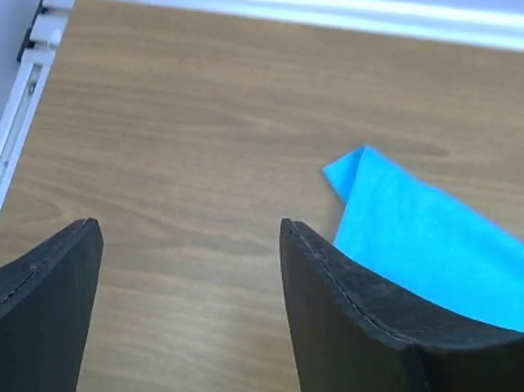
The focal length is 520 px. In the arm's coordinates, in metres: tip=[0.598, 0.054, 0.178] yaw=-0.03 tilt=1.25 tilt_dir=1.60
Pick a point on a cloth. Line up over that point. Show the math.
Cloth: pixel (406, 229)
Where the gripper would land: (244, 297)
Offset right in the image ≈ 0.090 m
Offset up in the image ≈ 0.033 m
Image right, in the arm's axes = (cos(yaw), sin(yaw)) = (cos(-0.03), sin(-0.03)) = (1.000, -0.030)
Image up, in the arm's axes = (-sin(yaw), cos(yaw)) = (0.030, 1.000)
Move = offset right * image right + offset up * image up = 0.090 * (1.000, -0.030) + 0.033 * (0.030, 1.000) = (0.091, 0.030) m
Goal = tip + move = (0.598, 0.054) + (0.091, 0.030) = (0.689, 0.084) m
Length of the move = sqrt(0.091^2 + 0.030^2) = 0.096 m
Already lined up (within 0.02 m)? 0.096 >= 0.02, so no
